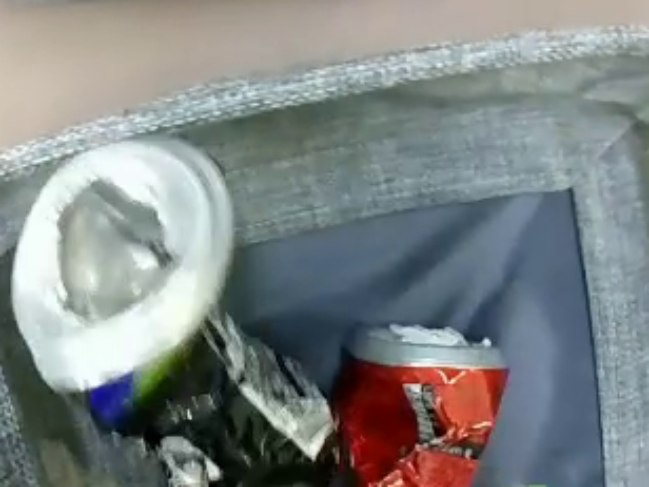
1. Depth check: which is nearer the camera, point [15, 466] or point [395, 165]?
Point [15, 466].
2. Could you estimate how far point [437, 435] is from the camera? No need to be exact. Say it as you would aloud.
Twenty-one centimetres.
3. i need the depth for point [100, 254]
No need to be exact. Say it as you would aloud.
Fifteen centimetres.
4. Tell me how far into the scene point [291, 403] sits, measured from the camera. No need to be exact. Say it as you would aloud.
Twenty centimetres.
